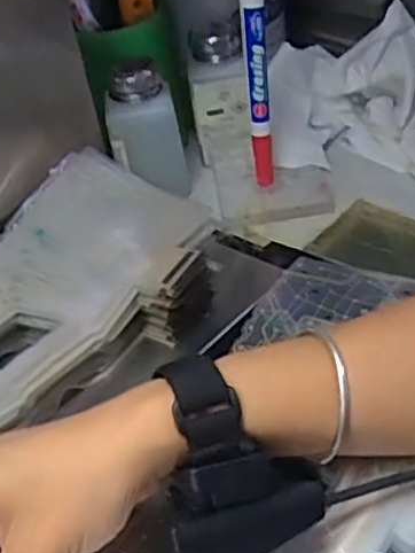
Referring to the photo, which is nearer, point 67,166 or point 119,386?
point 119,386

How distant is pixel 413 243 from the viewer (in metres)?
0.49

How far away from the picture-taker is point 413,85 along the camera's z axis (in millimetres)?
576

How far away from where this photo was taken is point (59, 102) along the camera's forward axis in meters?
0.54

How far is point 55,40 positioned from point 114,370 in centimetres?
23.6

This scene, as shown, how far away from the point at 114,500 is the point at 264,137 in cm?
32.6

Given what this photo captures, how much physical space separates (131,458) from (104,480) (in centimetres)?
1.3

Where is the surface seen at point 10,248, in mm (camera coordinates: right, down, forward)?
(-130, -18, 479)

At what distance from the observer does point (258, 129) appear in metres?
0.52

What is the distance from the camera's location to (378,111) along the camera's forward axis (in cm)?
59.0

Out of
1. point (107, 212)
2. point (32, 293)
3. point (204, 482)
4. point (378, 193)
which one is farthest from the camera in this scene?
point (378, 193)

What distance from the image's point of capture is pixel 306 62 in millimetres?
607

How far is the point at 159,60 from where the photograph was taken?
54.8cm

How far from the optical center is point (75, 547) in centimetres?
27.6

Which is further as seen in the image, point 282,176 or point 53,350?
point 282,176

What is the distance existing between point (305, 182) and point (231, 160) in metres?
0.07

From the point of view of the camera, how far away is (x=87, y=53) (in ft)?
1.71

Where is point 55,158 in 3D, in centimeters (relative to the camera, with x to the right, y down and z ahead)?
(-10.7, -8.3, 51.1)

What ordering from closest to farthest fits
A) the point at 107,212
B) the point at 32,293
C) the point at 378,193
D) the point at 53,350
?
the point at 53,350 → the point at 32,293 → the point at 107,212 → the point at 378,193

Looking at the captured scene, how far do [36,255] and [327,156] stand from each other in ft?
0.83

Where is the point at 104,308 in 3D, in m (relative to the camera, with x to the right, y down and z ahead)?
(-0.061, 0.019, 0.425)

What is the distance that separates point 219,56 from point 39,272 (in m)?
0.22
